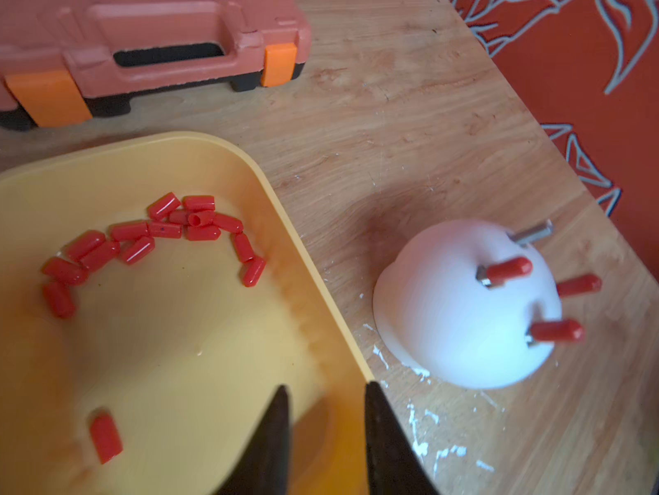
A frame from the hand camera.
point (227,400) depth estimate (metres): 0.197
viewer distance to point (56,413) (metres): 0.165
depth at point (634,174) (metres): 0.488
